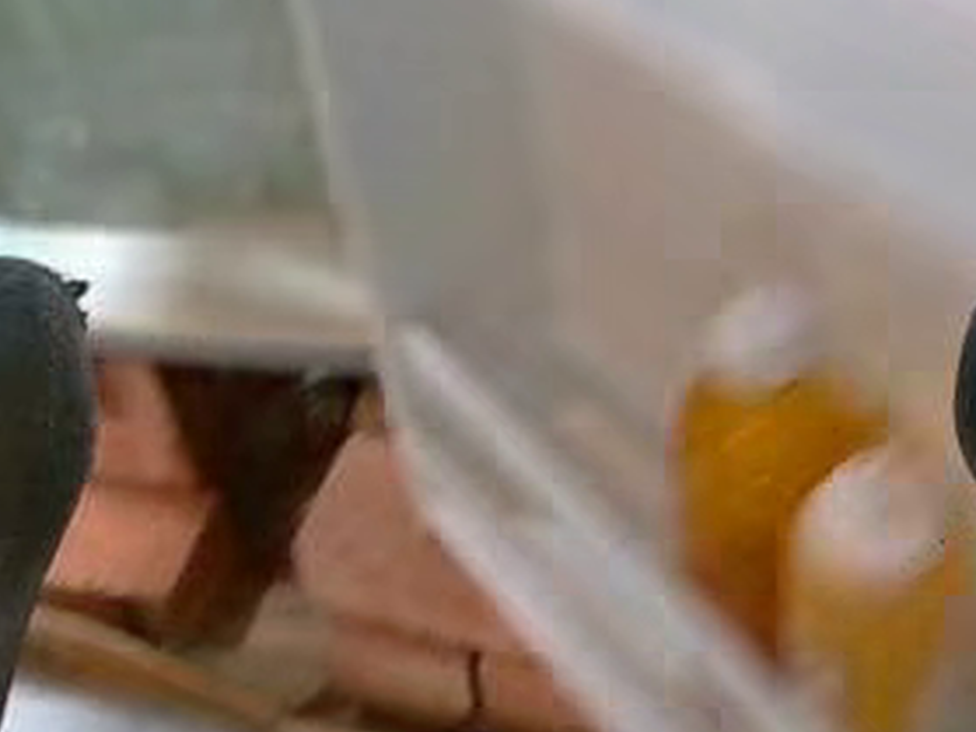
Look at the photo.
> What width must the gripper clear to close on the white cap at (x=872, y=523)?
1.7 inches
